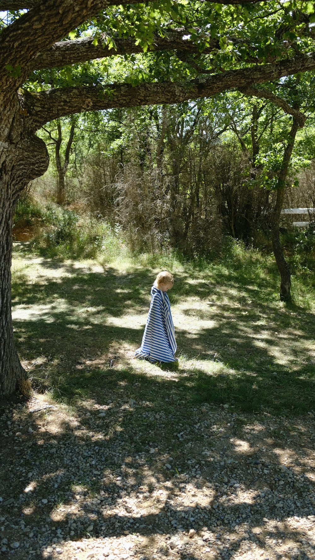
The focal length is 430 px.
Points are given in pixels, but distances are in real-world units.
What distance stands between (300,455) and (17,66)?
4646mm

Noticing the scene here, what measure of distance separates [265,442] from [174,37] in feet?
18.8

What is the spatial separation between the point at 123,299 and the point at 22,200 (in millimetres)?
11051

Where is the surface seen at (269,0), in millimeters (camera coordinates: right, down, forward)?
(1809, -4507, 6848)

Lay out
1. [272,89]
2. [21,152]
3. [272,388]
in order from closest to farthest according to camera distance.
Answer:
[21,152] < [272,388] < [272,89]

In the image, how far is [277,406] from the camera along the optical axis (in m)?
5.20

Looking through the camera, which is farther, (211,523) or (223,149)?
(223,149)

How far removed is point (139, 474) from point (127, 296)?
20.6ft

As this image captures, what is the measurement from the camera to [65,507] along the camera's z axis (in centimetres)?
339

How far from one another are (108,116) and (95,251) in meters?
8.68

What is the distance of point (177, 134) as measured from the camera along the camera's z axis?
13016 millimetres

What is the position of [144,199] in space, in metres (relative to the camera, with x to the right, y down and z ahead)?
(-0.42, -2.52, 13.23)

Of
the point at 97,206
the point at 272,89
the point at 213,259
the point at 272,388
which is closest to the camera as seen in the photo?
the point at 272,388

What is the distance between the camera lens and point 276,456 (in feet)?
13.7

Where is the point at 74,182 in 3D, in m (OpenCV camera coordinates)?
(-3.82, -4.49, 19.55)

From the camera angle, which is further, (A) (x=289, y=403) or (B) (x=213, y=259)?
(B) (x=213, y=259)

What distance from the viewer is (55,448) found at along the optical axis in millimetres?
4105

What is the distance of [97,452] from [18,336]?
342cm

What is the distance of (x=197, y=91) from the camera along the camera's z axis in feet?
18.4

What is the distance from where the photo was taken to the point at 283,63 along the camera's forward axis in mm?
6297

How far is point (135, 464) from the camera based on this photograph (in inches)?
157

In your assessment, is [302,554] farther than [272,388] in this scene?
No

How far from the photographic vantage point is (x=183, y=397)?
5.29m
